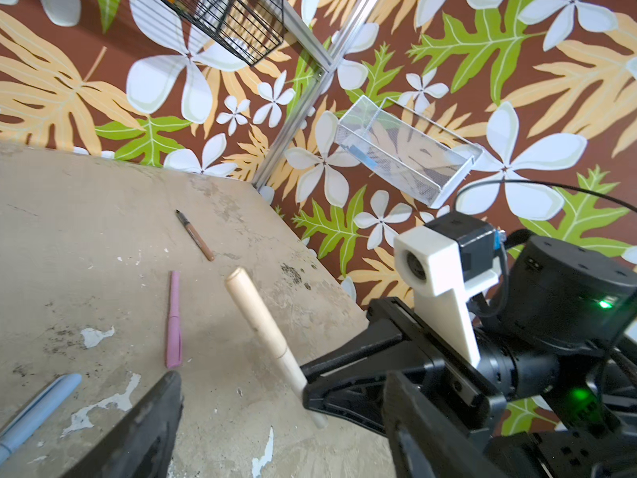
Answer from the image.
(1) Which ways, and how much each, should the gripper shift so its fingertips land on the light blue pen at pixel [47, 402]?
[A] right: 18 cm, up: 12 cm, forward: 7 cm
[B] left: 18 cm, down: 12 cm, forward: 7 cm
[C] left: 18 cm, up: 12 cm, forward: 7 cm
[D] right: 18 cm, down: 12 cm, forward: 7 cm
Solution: B
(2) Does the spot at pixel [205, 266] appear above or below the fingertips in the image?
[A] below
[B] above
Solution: B
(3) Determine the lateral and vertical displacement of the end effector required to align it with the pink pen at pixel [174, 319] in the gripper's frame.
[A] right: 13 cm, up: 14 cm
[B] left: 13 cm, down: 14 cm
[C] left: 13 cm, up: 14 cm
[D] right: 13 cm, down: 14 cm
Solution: B
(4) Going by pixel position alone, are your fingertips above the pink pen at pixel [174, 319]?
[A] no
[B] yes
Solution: A
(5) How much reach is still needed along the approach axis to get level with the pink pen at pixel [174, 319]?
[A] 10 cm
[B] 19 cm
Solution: B
